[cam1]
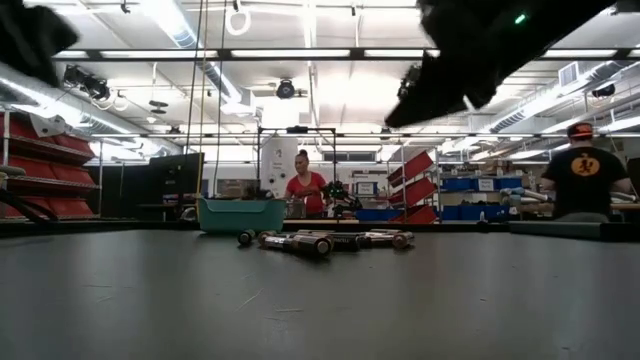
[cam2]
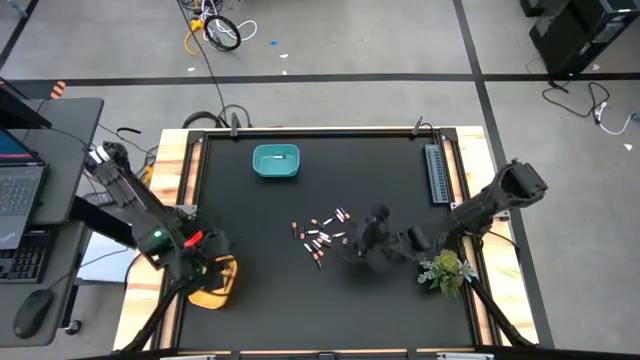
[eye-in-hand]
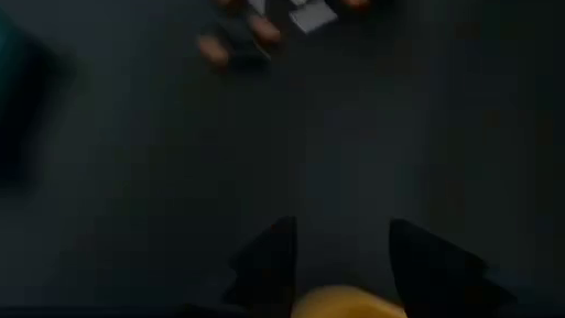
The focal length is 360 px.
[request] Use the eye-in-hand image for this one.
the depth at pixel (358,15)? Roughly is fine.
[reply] About 30 cm.
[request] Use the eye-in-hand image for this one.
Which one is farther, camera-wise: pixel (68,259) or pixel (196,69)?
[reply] Pixel (196,69).
